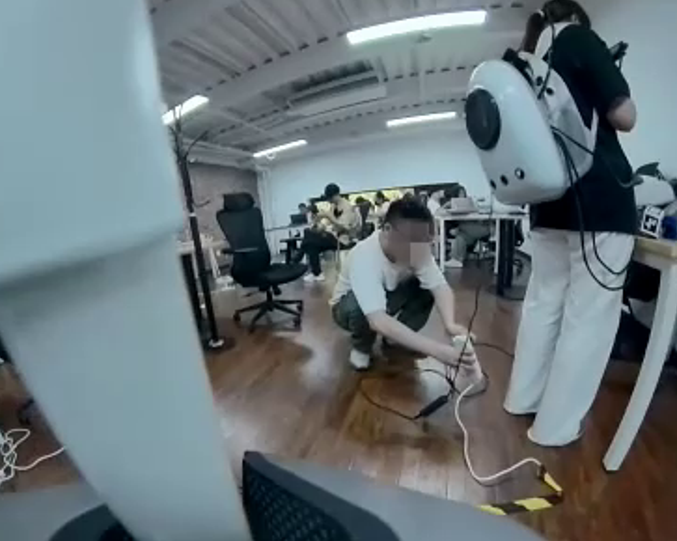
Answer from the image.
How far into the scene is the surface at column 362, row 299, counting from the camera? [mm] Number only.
1339
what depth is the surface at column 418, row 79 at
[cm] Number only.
453.5
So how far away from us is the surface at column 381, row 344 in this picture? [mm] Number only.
1892
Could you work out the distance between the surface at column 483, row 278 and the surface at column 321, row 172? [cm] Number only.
375.5
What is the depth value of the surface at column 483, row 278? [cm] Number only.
347.8
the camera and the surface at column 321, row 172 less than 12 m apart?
yes
